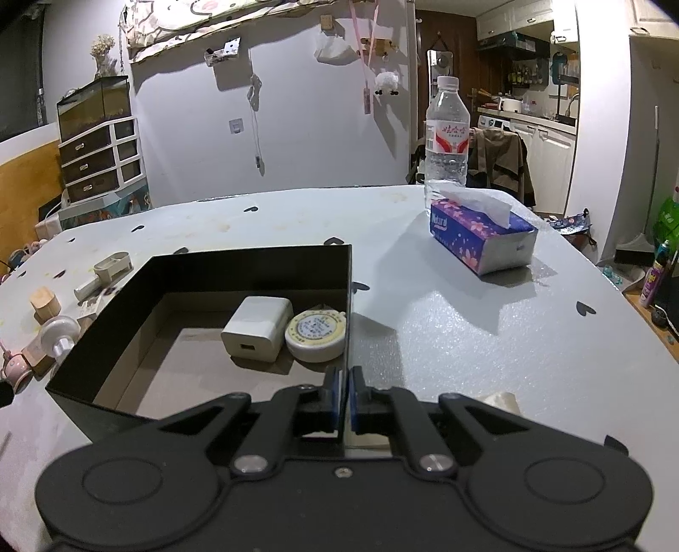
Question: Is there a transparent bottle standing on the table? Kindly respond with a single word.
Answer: Yes

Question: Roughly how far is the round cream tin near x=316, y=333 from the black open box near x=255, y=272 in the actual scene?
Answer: 8.3 cm.

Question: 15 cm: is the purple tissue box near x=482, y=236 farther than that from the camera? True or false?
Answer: True.

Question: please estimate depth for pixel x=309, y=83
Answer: 94.9 cm.

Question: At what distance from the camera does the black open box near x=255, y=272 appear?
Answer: 27.1 cm.

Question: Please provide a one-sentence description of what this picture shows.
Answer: A black gripper is positioned at a white table with dark heart shapes, facing an open box that holds a white charger and a round cream-coloured object, with a tissue packet, a bottle and a kitchen area beyond.

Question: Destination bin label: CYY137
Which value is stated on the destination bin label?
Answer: CYY137

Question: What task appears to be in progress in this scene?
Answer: Handling items in a box

